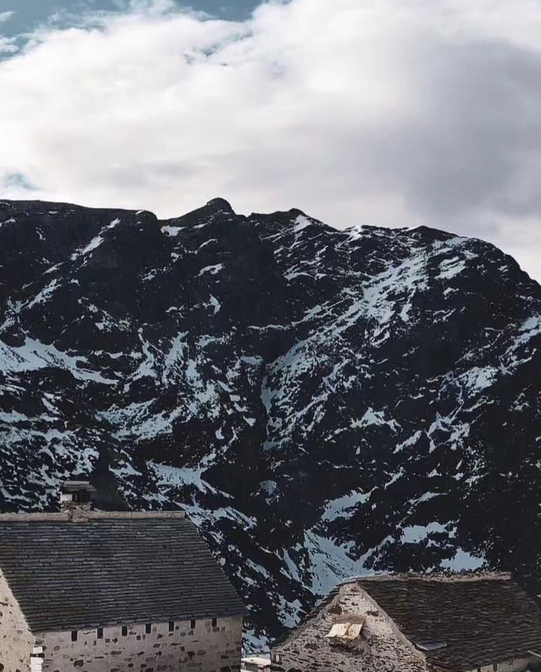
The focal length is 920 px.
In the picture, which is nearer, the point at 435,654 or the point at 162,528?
the point at 435,654

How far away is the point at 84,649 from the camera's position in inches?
1007

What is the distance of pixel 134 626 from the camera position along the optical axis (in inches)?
1056

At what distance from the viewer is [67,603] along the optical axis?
85.2ft

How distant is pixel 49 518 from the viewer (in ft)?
92.5

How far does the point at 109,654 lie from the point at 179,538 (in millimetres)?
6201

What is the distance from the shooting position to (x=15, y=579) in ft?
84.7

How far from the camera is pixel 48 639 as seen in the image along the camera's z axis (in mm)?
24755

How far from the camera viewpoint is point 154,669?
27385mm

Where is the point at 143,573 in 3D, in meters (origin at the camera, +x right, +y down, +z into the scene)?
(-4.07, 7.62, 28.82)

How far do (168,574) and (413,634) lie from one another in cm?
820

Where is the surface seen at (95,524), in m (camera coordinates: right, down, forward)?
(-5.73, 6.21, 29.59)

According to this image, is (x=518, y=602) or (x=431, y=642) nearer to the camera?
(x=431, y=642)

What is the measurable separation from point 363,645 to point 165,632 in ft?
20.0

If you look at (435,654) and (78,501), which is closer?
(435,654)

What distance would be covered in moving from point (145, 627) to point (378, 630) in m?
6.98

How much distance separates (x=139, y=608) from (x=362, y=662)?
6887mm

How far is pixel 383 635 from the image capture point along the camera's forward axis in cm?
2650

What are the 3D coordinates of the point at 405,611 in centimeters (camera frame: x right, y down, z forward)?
(405, 832, 2742)

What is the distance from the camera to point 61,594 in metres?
26.2

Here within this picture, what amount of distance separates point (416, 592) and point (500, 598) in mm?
4814
